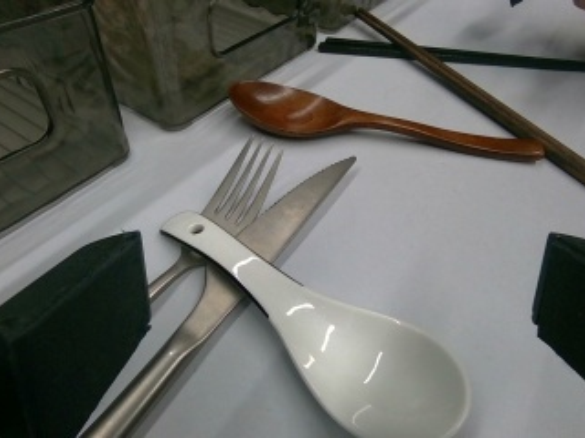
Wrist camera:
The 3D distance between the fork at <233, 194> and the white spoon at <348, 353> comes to 9.7 cm.
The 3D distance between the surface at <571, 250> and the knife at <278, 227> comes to 12.0 cm.
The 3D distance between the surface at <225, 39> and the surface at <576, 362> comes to 21.4 cm.
